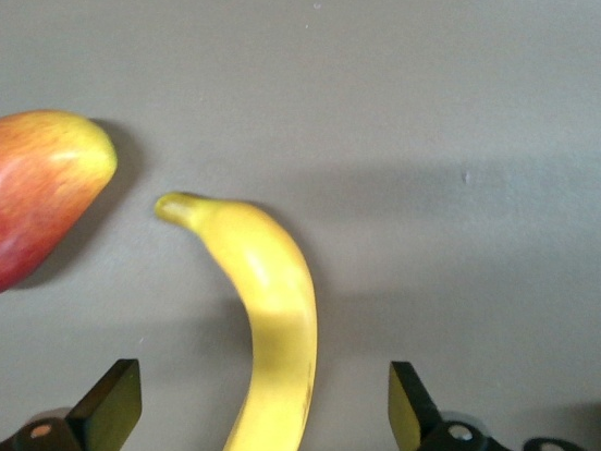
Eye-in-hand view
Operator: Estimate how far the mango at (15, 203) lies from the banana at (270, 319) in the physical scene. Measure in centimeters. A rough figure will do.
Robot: About 13 cm
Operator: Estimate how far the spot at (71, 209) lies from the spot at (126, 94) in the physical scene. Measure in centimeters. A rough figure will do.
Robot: About 8 cm
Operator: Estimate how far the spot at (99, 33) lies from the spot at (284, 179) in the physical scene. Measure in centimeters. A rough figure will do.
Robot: About 13 cm
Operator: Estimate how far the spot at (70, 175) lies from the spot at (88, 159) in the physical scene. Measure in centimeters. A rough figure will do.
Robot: About 1 cm
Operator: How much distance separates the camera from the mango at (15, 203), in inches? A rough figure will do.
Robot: About 7 in
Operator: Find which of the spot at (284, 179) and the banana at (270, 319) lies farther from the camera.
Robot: The spot at (284, 179)
